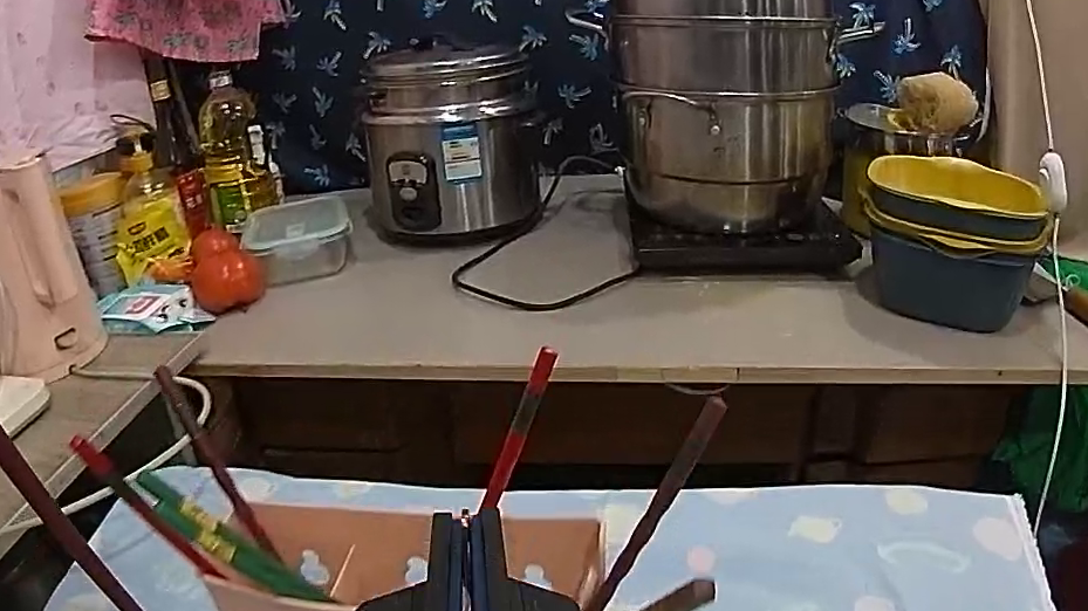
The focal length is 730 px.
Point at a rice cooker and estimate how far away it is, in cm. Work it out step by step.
Location: (449, 145)
Edges: (450, 47), (450, 239)
Apparent size = 239 - 47 = 192 px
Real size ≈ 25.7 cm
Distance = focal length · real size / apparent size = 730 · 25.7 / 192 = 97.7 cm
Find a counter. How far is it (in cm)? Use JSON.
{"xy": [638, 333], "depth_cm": 72.3}
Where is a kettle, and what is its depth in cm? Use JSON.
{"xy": [29, 262], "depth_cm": 65.2}
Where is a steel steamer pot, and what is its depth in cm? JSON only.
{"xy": [718, 97], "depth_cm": 71.6}
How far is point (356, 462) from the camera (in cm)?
94.8
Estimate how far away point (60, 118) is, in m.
1.01
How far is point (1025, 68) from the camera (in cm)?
75.0
